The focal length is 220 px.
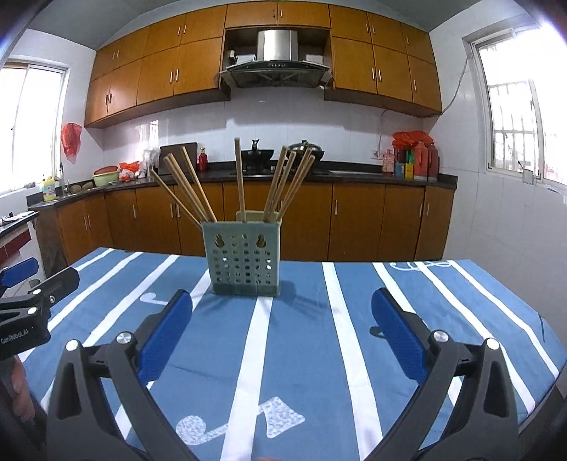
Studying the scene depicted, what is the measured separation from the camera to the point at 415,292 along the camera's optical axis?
0.38 metres

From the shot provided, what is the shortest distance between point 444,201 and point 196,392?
2.01 meters

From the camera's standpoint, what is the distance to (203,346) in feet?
0.84

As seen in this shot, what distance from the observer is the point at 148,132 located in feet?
5.86

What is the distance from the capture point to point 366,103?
1.68 m

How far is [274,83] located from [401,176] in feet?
4.64

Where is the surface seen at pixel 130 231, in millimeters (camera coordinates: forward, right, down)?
(1505, -1277, 0)

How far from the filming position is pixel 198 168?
187.2cm

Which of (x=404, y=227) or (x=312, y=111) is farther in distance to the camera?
(x=312, y=111)

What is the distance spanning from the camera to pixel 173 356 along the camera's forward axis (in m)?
0.23

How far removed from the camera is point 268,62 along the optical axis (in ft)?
4.12

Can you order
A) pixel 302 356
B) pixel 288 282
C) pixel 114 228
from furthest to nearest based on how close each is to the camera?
pixel 114 228 > pixel 288 282 > pixel 302 356

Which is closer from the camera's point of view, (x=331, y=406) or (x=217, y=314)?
(x=331, y=406)

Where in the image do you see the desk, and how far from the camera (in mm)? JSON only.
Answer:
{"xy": [354, 354], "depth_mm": 248}

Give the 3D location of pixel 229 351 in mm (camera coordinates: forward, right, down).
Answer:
(254, -71, 160)

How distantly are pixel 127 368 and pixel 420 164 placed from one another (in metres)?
2.07

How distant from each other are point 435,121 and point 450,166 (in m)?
0.52

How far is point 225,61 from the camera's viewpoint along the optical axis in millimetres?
1381
